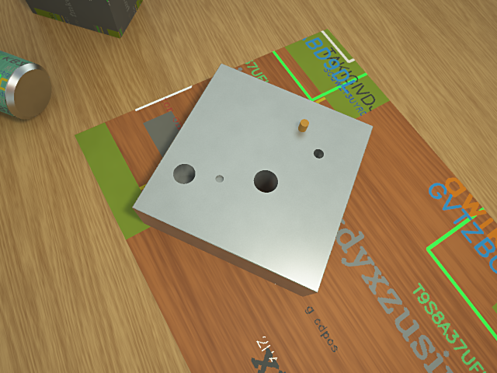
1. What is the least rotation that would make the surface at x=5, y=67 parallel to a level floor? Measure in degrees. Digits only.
5
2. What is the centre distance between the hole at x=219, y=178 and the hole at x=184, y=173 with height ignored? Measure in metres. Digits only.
0.029
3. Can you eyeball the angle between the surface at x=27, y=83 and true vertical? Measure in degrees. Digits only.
0
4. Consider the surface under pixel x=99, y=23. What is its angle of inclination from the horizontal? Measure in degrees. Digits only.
90
